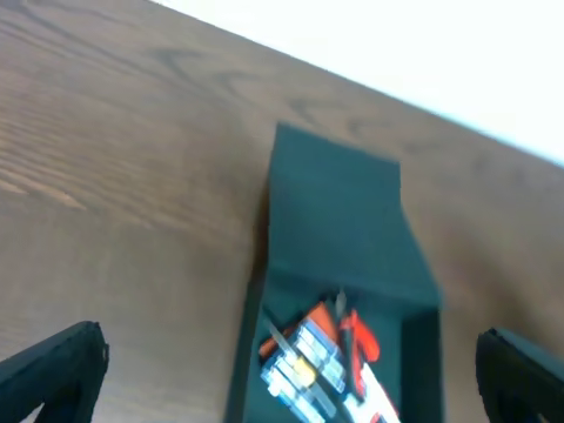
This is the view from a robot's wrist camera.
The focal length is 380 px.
How distant is the spot at pixel column 491, row 150 from the spot at pixel column 375, row 172, in millimeters?
I get 270 millimeters.
What's the z-distance of the spot at pixel column 208, row 78 from the camera, in millimeters?
The camera is 536 millimeters from the spot at pixel column 208, row 78.
Would you say the spot at pixel column 180, row 307 or the spot at pixel column 397, row 121 is farther from the camera?
Probably the spot at pixel column 397, row 121.
When you look at this picture and think about how far things are from the camera, which would you say is nearer, the spot at pixel column 375, row 172 or the spot at pixel column 103, row 301?
The spot at pixel column 103, row 301 is in front.
